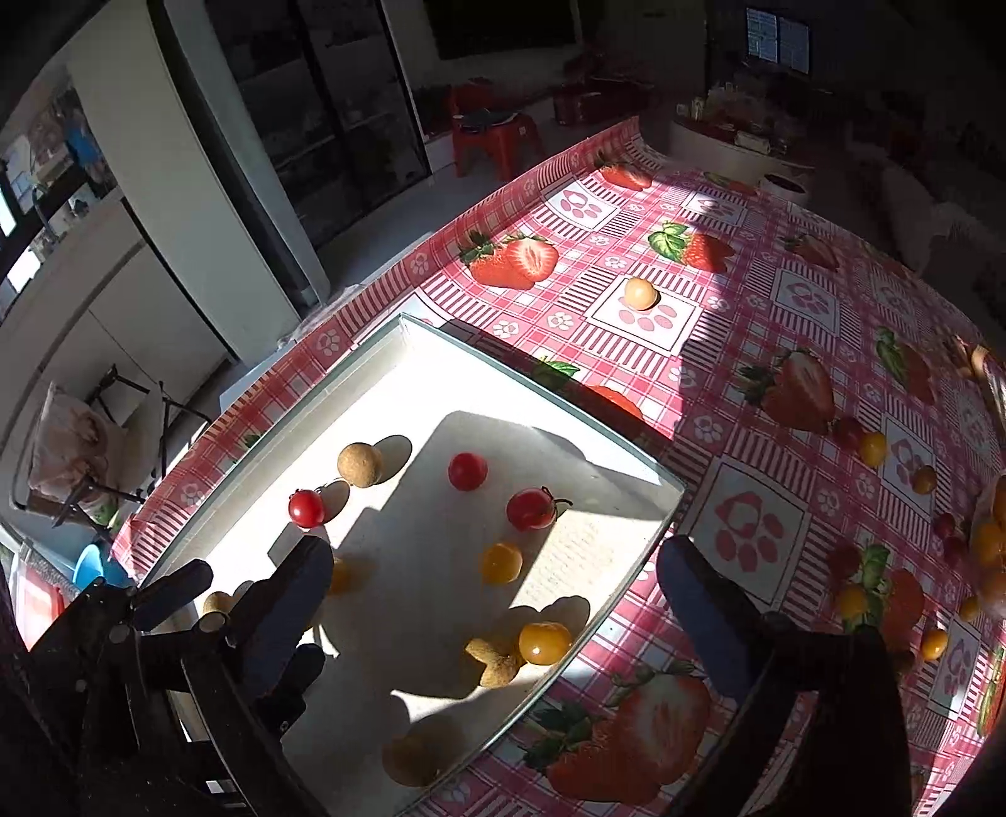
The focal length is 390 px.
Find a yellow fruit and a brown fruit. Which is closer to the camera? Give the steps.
Yellow fruit: at (501, 560), depth ≈ 17.0 cm
Brown fruit: at (358, 464), depth ≈ 20.1 cm
Comparison: 17.0 < 20.1
Closer: yellow fruit
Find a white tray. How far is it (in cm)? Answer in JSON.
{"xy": [396, 636], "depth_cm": 17.0}
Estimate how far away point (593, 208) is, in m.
0.36
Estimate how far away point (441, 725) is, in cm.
14.3
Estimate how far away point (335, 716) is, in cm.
14.7
